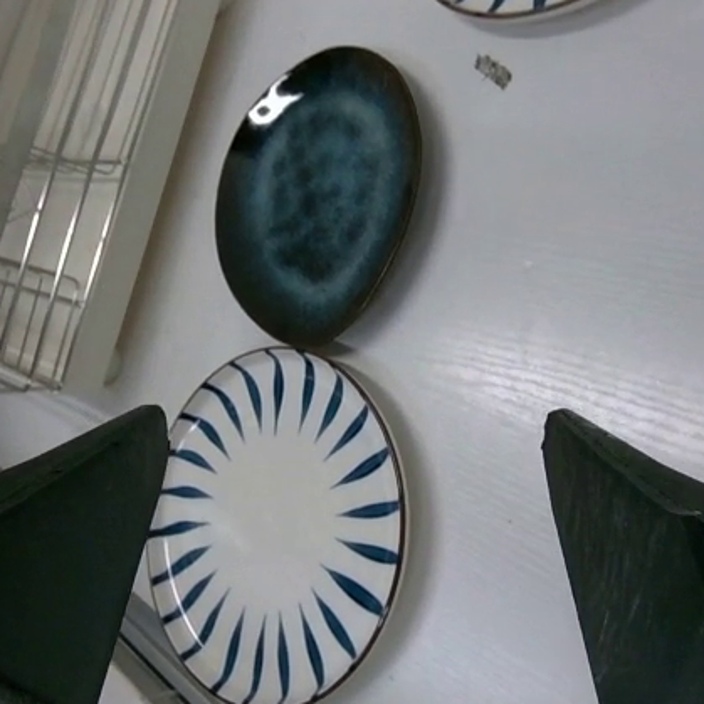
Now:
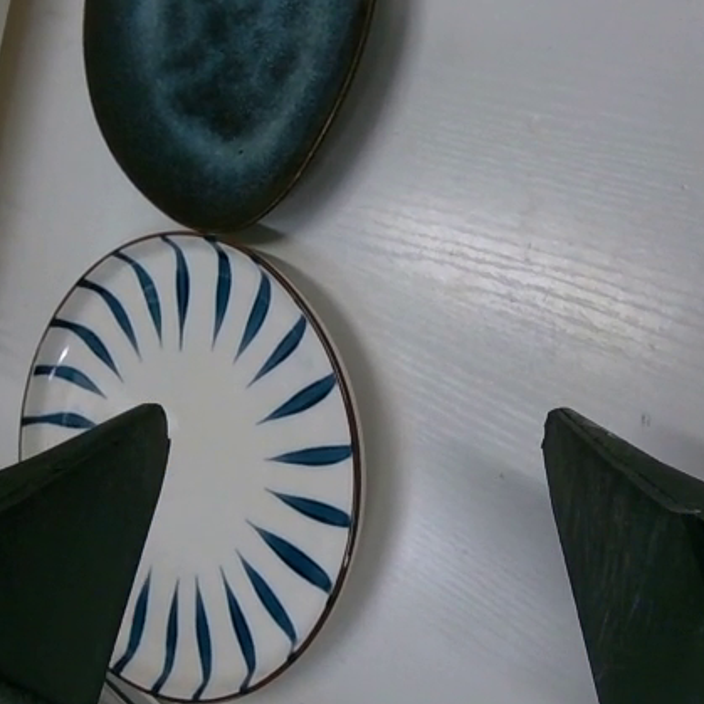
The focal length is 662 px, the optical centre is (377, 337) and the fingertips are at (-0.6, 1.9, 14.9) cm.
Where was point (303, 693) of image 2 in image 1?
out of view
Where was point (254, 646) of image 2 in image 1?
[323, 664]
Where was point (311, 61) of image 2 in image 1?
[375, 227]
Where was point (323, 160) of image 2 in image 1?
[382, 295]
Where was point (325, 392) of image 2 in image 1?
[380, 461]
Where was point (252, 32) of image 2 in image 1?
[334, 208]
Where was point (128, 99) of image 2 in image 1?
[244, 254]
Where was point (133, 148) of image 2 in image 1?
[247, 288]
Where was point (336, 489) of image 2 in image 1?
[387, 534]
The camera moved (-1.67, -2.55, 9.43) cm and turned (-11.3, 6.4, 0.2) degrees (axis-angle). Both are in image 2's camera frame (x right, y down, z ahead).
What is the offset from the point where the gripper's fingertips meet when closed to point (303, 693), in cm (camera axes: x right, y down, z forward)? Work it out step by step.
In image 1: out of view, so can't triangulate
Depth ≈ 26.6 cm
Right of the camera = (x − centre x) × depth ÷ focal length = (303 − 377) × 26.6 ÷ 662 = -3.0 cm
Down from the camera = (y − centre y) × depth ÷ focal length = (693 − 337) × 26.6 ÷ 662 = 14.3 cm
Offset = (right, down, depth) − fingertips = (-3.0, 14.3, 26.6) − (-0.6, 1.9, 14.9) = (-2.4, 12.4, 11.7) cm
Would the fingertips close on that exact spot? no
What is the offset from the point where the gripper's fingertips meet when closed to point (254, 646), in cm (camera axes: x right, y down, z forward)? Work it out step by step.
In image 1: (323, 664)
Lens distortion: small
Without the rotation = (323, 664) rotated by (11.3, -6.4, -0.2) degrees = (255, 518)
Shift in y = 518 − 646 = -128 px
Pixels from centre = 518 − 337 = 181 px
Depth = (focal length × move down − pixels from centre × move ahead) ÷ shift = (662 × (-2.55) − 181 × 9.43) ÷ (-128) = (-1688.1 − 1706.83) ÷ (-128) = -3394.93 ÷ (-128) = 26.5 cm
Right of the camera = (x − centre x) × depth ÷ focal length = (254 − 377) × 26.5 ÷ 662 = -4.9 cm
Down from the camera = (y − centre y) × depth ÷ focal length = (646 − 337) × 26.5 ÷ 662 = 12.4 cm
Offset = (right, down, depth) − fingertips = (-4.9, 12.4, 26.5) − (-0.6, 1.9, 14.9) = (-4.3, 10.5, 11.6) cm
Would the fingertips close on that exact spot? no
